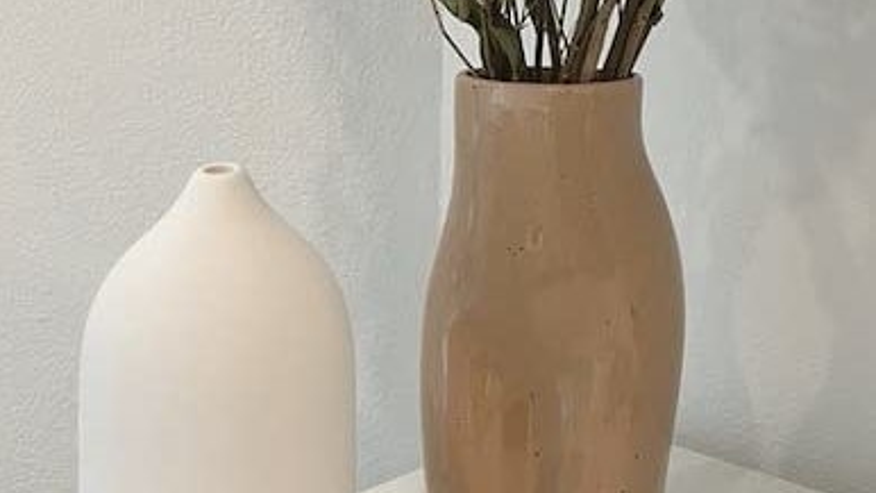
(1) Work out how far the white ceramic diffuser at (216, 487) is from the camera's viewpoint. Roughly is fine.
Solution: ~75 cm.
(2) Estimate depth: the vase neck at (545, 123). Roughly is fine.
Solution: ~86 cm.
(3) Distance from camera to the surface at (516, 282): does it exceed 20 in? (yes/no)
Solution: Yes.
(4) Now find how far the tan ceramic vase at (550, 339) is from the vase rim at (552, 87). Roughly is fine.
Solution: ~9 cm.
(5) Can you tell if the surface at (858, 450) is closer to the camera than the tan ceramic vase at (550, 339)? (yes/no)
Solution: No.
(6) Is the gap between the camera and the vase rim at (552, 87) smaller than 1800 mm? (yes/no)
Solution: Yes.
